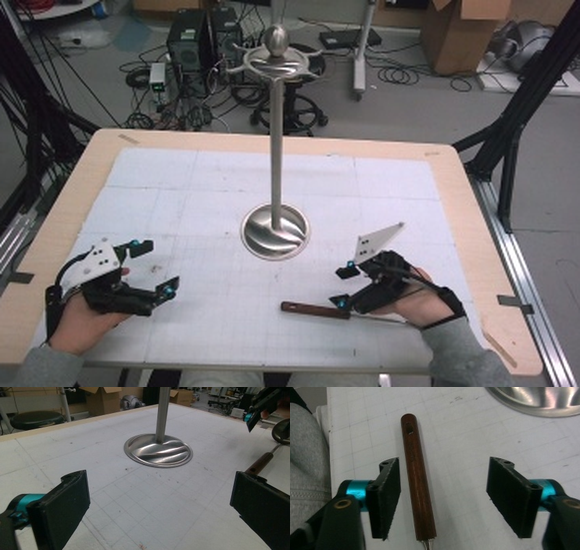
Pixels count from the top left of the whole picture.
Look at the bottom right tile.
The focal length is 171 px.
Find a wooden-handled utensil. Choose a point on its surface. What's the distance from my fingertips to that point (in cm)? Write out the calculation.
Where the fingertips would meet: pixel (440, 473), depth ≈ 11.2 cm
Wooden-handled utensil: pixel (417, 483), depth ≈ 15.2 cm
Ahead = object depth - fingertip depth = 15.2 - 11.2 = 4.0 cm
Right of the fingertips ≈ -1.7 cm
Down from the fingertips ≈ 1.1 cm
Distance = √(ahead² + right² + down²) = √(4.0² + (-1.7)² + 1.1²) = 4.5 cm
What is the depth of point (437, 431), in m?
0.19
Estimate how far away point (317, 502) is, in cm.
22.4
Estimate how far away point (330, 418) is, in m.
0.22
